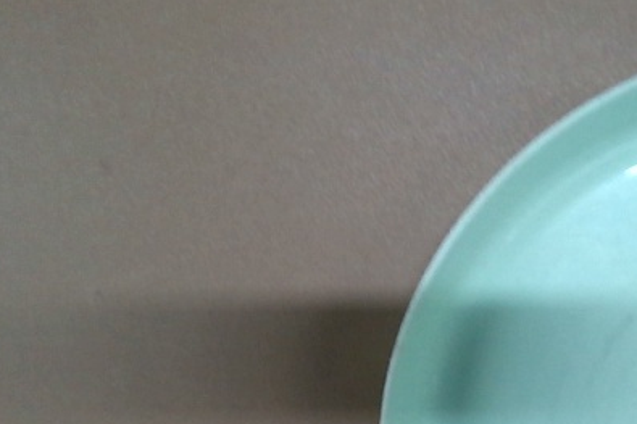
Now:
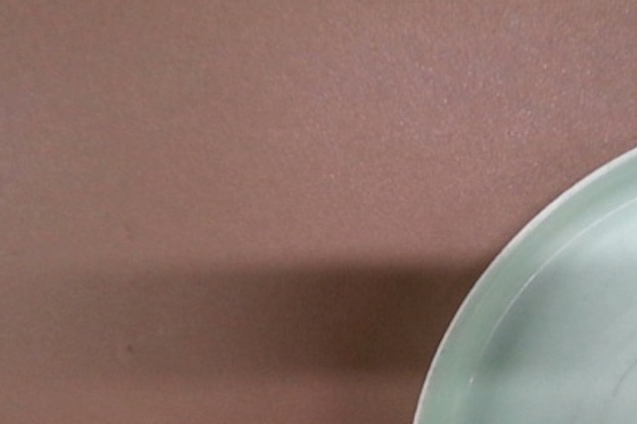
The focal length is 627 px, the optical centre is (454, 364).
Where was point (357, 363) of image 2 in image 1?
[335, 315]
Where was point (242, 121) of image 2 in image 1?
[225, 57]
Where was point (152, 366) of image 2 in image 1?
[122, 312]
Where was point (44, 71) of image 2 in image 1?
out of view
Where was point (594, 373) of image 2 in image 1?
[583, 332]
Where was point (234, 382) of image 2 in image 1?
[207, 332]
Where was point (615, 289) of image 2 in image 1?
[606, 243]
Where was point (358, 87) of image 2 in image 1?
[345, 25]
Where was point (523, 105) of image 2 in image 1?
[514, 47]
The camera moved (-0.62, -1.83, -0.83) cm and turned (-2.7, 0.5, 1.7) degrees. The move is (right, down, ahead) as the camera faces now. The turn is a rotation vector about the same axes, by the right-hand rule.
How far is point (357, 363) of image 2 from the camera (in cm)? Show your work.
In image 1: (335, 315)
Lens distortion: small
Corrected for the turn = (335, 315) rotated by (2.7, -0.5, -1.7) degrees = (327, 289)
Shift in y = 289 - 363 = -74 px
Pixels from centre = 289 - 364 = -75 px
Depth = (focal length * move down - pixels from centre * move ahead) / shift = (627 * (-1.83) - (-75) * (-0.83)) / (-74) = (-1147.41 - 62.25) / (-74) = -1209.66 / (-74) = 16.3 cm
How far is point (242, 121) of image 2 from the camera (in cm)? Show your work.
In image 1: (225, 57)
Lens distortion: small
Corrected for the turn = (225, 57) rotated by (2.7, -0.5, -1.7) degrees = (203, 26)
Shift in y = 26 - 121 = -95 px
Pixels from centre = 26 - 364 = -338 px
Depth = (focal length * move down - pixels from centre * move ahead) / shift = (627 * (-1.83) - (-338) * (-0.83)) / (-95) = (-1147.41 - 280.54) / (-95) = -1427.95 / (-95) = 15.0 cm
